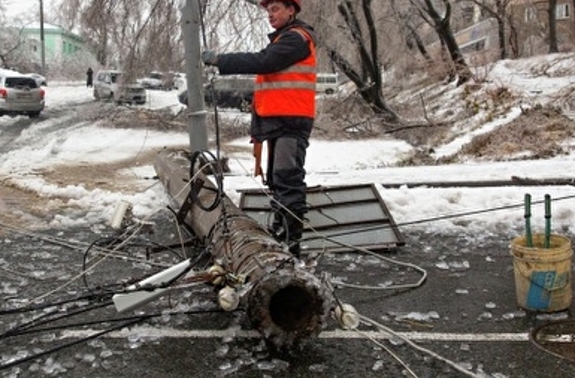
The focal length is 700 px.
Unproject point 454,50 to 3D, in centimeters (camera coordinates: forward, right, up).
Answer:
(2248, 537, 446)

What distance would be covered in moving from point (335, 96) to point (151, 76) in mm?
6186

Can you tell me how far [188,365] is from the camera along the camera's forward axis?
3658mm

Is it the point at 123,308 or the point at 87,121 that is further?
the point at 87,121

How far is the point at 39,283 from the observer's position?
512 centimetres

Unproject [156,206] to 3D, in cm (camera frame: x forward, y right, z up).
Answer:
(796, -150, -20)

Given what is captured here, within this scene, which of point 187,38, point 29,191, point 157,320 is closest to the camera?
point 157,320

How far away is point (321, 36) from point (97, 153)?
23.6ft

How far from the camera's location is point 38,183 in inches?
372

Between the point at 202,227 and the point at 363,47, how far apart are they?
1548 centimetres

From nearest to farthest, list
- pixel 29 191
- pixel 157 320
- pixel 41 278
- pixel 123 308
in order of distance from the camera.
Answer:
pixel 123 308 < pixel 157 320 < pixel 41 278 < pixel 29 191

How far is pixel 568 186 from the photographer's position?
7803 millimetres

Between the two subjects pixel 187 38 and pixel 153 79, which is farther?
pixel 153 79

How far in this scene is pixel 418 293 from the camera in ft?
15.8

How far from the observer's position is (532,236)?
15.0 feet

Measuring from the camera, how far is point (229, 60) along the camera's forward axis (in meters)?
4.90

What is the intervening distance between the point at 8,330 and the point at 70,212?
148 inches

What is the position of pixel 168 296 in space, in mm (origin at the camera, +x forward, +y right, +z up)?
(4703, -807, -726)

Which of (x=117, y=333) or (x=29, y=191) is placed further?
(x=29, y=191)

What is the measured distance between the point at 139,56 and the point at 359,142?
6.94 metres

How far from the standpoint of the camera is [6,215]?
7.61 metres

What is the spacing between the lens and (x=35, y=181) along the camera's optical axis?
9.60 metres

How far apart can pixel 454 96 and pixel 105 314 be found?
17.4 meters
